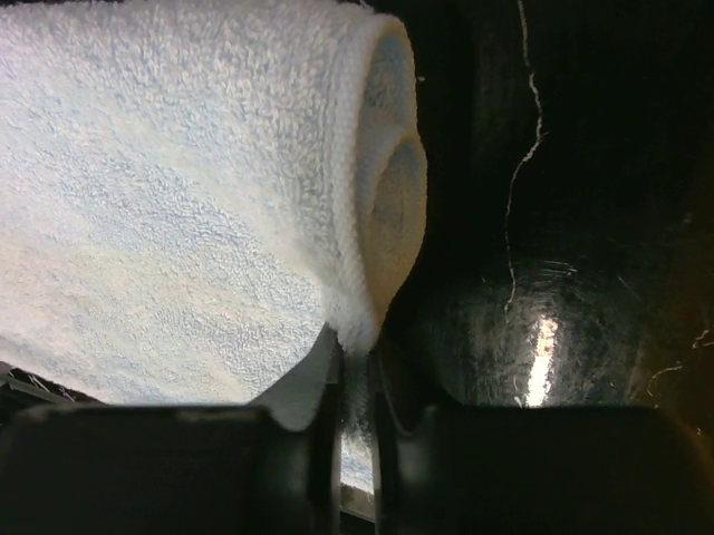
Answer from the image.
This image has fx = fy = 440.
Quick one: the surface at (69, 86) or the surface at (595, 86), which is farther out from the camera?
surface at (69, 86)
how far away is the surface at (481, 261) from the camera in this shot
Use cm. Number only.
11.8
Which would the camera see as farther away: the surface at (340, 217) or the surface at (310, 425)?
surface at (340, 217)
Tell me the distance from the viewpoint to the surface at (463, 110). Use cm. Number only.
9.6
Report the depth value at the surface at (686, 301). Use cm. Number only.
10.1
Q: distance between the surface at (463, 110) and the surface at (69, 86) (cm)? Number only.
9.5
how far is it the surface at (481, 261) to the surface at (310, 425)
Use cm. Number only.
7.2
